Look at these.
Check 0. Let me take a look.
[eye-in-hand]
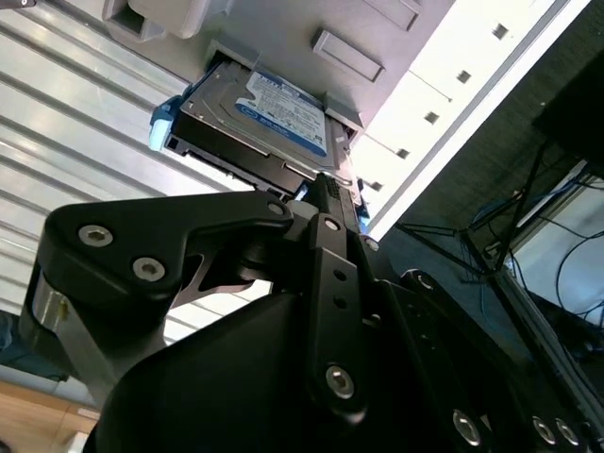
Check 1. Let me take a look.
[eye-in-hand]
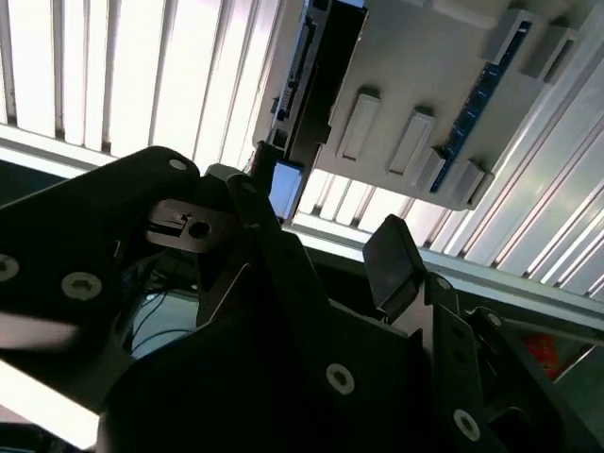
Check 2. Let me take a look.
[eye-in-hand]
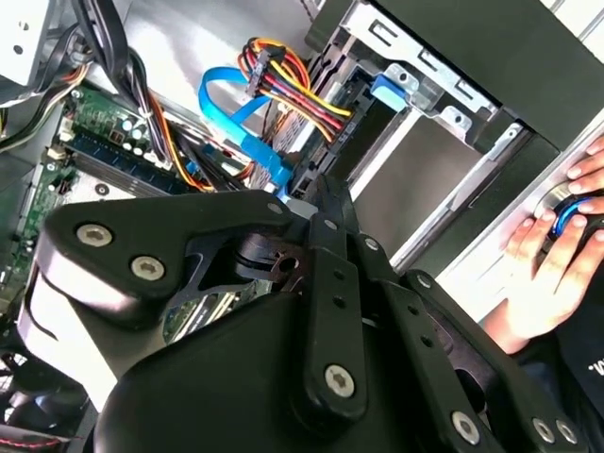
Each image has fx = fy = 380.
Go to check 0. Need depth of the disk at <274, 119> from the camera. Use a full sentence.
The disk at <274, 119> lies at roughly 21.5 cm from the camera.
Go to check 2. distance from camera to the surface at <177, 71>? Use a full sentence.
The surface at <177, 71> appears at a camera distance of 30.7 cm.
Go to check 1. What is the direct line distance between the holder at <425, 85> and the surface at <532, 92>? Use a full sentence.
The holder at <425, 85> and the surface at <532, 92> are 8.5 cm apart.
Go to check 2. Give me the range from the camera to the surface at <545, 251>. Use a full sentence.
The surface at <545, 251> has a depth from the camera of 39.4 cm.
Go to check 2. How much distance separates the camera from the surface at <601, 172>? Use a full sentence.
The surface at <601, 172> is at a depth of 35.1 cm.
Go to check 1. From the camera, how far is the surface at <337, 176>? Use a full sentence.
The surface at <337, 176> has a depth from the camera of 33.8 cm.
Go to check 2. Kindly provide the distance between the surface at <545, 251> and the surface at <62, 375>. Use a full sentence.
Between the surface at <545, 251> and the surface at <62, 375>, the distance is 48.8 cm.
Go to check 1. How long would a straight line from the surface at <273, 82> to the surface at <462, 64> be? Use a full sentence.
The distance from the surface at <273, 82> to the surface at <462, 64> is 14.5 cm.
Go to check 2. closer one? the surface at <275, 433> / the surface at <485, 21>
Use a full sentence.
Looking at the surface at <275, 433> and the surface at <485, 21>, the camera sits closer to the surface at <275, 433>.
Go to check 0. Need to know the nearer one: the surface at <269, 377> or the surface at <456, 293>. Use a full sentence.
Weighing the surface at <269, 377> against the surface at <456, 293> for camera distance, the nearer is the surface at <269, 377>.
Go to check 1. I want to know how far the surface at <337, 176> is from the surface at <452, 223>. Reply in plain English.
Straight-line distance, the surface at <337, 176> to the surface at <452, 223>: 12.4 cm.
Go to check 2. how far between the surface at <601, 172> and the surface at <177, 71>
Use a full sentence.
The distance separating the surface at <601, 172> and the surface at <177, 71> is roughly 39.7 cm.
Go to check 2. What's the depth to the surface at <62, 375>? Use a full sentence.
Looking through the camera, the surface at <62, 375> is about 32.9 cm away.
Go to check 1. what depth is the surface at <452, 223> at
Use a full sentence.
The depth of the surface at <452, 223> is 36.1 cm.
